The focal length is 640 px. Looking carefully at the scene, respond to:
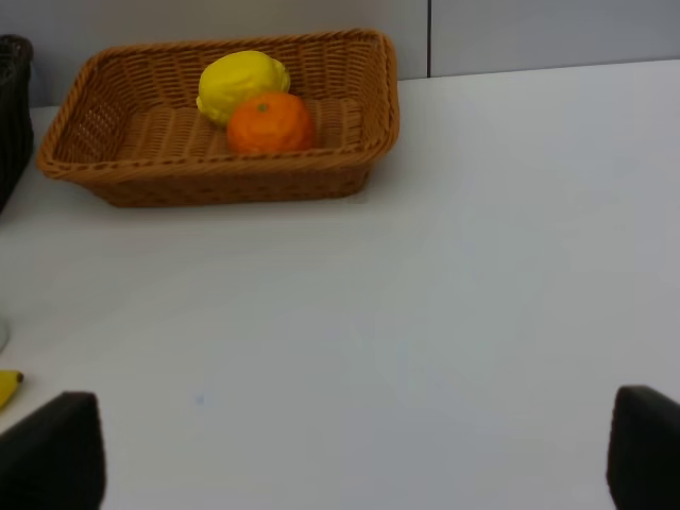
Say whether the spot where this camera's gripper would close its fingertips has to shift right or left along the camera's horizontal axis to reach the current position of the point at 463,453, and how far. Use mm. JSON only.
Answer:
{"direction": "right", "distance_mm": 71}

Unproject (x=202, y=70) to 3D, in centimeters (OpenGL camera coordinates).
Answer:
(-13.5, 18.6, -63.7)

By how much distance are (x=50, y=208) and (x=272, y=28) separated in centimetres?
27.3

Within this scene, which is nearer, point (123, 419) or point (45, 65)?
point (123, 419)

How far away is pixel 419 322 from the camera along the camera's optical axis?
46.3 cm

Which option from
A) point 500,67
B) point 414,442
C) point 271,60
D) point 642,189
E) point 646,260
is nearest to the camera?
point 414,442

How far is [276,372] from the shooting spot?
17.61 inches

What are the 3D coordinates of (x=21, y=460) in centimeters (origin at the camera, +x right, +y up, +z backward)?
(-4.6, -2.9, -9.3)

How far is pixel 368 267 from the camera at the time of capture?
1.657ft

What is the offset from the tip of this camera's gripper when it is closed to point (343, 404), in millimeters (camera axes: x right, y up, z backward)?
(-2, -66, -305)

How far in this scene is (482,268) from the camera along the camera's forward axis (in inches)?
19.35

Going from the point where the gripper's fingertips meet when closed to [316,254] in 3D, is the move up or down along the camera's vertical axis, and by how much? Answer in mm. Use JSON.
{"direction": "up", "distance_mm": 34}

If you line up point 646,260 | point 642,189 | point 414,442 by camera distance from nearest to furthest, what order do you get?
point 414,442 → point 646,260 → point 642,189

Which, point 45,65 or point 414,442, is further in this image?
point 45,65

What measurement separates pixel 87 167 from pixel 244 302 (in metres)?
0.166

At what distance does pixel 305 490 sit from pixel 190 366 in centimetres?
12.8

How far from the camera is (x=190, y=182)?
0.530 metres

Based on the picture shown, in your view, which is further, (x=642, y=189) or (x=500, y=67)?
(x=500, y=67)

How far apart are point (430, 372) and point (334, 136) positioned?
0.265 metres

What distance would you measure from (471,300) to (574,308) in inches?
2.80

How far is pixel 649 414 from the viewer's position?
10.5cm

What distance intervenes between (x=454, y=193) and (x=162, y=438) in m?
0.305

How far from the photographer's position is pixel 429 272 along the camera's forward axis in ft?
1.623

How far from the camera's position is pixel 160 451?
1.365 feet

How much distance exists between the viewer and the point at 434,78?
0.674 m

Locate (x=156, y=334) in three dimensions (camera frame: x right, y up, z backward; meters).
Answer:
(-0.137, -0.057, -0.482)

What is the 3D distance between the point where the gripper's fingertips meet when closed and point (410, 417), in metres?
0.305
